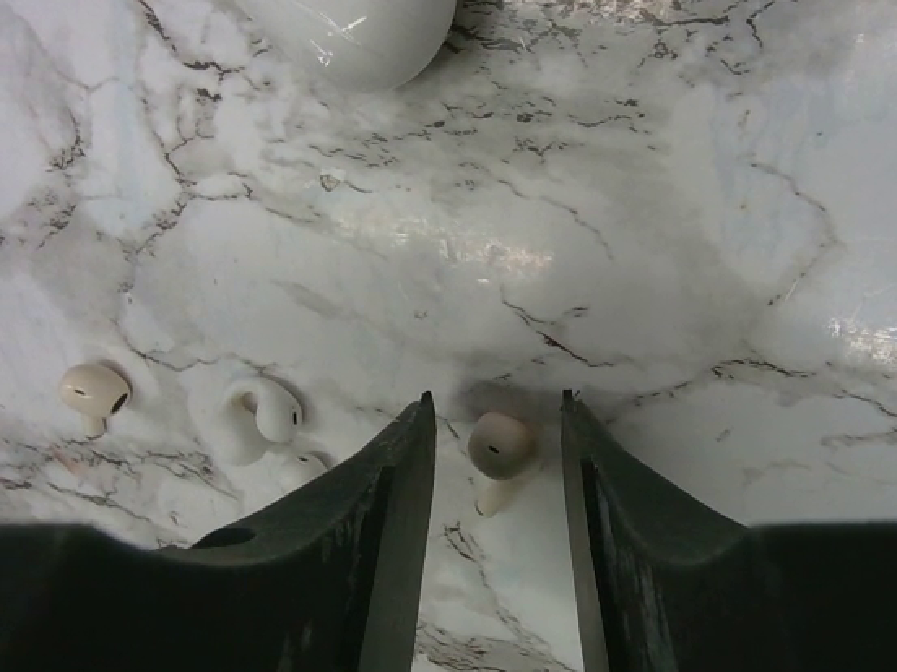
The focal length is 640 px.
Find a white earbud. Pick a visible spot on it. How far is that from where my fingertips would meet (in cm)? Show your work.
Where the fingertips would meet: pixel (498, 419), depth ≈ 14.9 cm
White earbud: pixel (95, 392), depth ≈ 19.1 cm
Forward = object depth - fingertip depth = 19.1 - 14.9 = 4.2 cm
Right of the fingertips ≈ -12.4 cm
Down from the fingertips ≈ -0.2 cm
Distance = sqrt(forward^2 + right^2 + down^2) = sqrt(4.2^2 + (-12.4)^2 + (-0.2)^2) = 13.1 cm
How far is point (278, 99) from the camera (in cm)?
14.8
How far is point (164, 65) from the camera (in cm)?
15.5
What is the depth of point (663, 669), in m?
0.06
